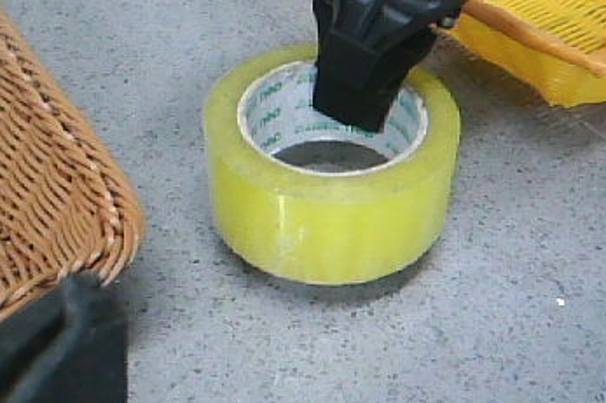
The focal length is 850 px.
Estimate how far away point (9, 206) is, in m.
0.38
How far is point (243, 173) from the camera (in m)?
0.35
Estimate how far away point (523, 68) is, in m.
0.46
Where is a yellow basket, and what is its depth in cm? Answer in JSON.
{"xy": [542, 7], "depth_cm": 56.7}
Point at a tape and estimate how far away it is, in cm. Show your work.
Position in the image: (322, 199)
Opposite edges: (206, 145), (450, 190)
Span in the image = sqrt((450 - 206)**2 + (190 - 145)**2) = 248 px
Physical span ~ 10.7 cm
Distance = focal length * physical span / span in the image = 850 * 10.7 / 248 = 36.7 cm
